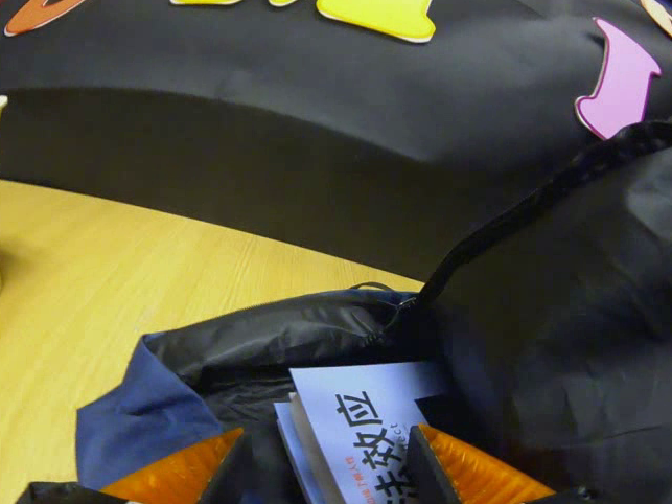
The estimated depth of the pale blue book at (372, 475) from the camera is 11 centimetres.
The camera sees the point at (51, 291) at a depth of 21 centimetres.
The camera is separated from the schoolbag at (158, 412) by 13 centimetres.
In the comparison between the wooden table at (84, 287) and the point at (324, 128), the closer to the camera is the wooden table at (84, 287).
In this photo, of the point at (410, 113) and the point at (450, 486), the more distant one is the point at (410, 113).
